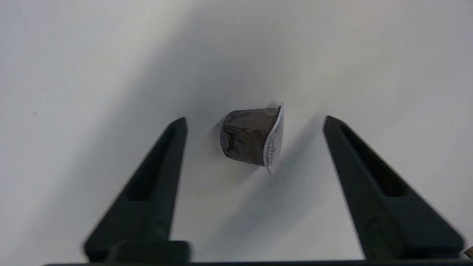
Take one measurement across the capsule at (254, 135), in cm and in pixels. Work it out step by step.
True span ≈ 3.0 cm
Edge pixels: (220, 130), (282, 140)
Apparent span = √((282 − 220)² + (140 − 130)²) = 63 px
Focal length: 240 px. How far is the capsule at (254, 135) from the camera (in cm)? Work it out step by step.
Distance = focal length × true span ÷ apparent span = 240 × 3.0 ÷ 63 = 11.4 cm
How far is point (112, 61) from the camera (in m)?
0.111
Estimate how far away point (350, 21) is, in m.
0.114
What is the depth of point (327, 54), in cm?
12.0
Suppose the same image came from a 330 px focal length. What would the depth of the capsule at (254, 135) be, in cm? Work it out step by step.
Distance = focal length × true span ÷ apparent span = 330 × 3.0 ÷ 63 = 15.7 cm
